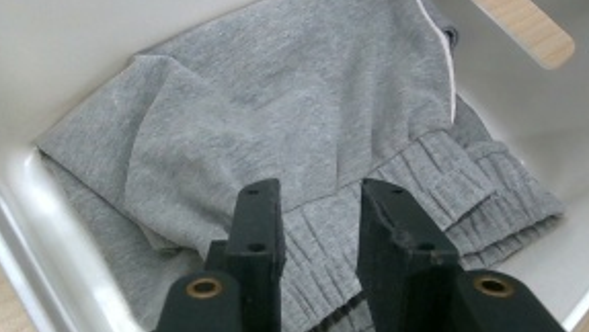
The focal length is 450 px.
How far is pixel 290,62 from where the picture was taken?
~0.233 metres
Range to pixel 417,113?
~0.221 metres
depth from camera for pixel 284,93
~0.217 metres
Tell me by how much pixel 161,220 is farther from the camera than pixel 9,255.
~0.080 metres
